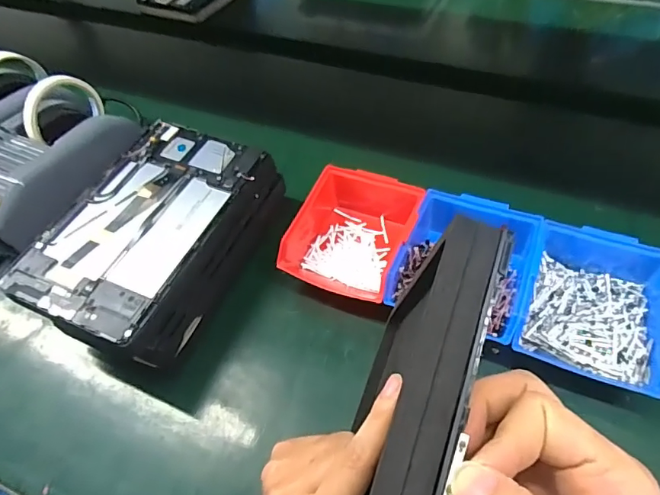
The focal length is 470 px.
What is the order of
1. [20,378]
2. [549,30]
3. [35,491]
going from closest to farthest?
1. [35,491]
2. [20,378]
3. [549,30]

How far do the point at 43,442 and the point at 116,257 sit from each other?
18.3cm

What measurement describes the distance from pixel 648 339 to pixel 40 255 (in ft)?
1.837

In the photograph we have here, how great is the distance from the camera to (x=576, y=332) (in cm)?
43.3

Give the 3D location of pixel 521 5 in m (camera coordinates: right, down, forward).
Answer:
(0.444, -0.559, 1.055)

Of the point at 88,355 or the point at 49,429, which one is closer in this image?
the point at 49,429

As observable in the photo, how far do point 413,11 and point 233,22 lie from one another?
612 millimetres

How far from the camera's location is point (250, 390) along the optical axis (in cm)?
46.2

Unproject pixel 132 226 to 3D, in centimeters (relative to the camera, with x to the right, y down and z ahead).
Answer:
(-19.1, -2.1, 45.9)

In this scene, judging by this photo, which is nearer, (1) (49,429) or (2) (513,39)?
(1) (49,429)

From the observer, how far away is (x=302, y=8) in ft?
3.971

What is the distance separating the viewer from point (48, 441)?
1.453ft

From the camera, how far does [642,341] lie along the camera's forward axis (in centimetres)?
41.1

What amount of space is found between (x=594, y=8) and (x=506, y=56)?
0.232 metres

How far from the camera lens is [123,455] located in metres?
0.430

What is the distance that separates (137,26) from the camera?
5.067 ft

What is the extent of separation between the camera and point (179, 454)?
1.398 feet

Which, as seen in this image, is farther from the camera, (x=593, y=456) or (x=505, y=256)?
(x=505, y=256)

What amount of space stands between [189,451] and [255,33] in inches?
52.92

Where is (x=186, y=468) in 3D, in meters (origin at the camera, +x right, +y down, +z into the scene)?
(-0.125, 0.193, 0.417)

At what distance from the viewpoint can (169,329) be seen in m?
0.432

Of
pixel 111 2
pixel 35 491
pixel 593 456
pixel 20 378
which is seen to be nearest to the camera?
pixel 593 456
